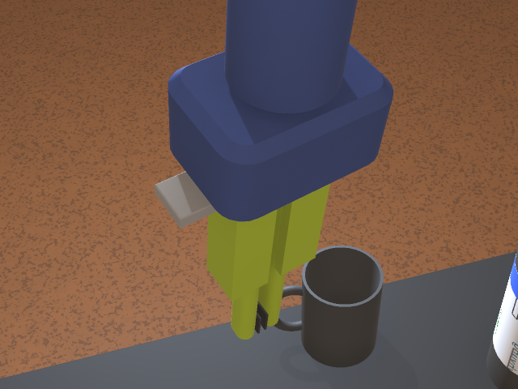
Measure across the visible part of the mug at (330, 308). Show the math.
True size ≈ 12.5 cm
Endpoints: (317, 361), (347, 245)
Apparent size = √((347 − 317)² + (361 − 245)²) = 120 px
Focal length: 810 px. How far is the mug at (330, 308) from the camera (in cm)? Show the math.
Distance = focal length × true size / apparent size = 810 × 12.5 / 120 = 84.4 cm
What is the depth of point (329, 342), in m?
0.810
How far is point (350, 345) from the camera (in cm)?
81.2
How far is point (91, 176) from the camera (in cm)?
198.7
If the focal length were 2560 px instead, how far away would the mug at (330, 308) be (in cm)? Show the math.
Distance = focal length × true size / apparent size = 2560 × 12.5 / 120 = 266.7 cm
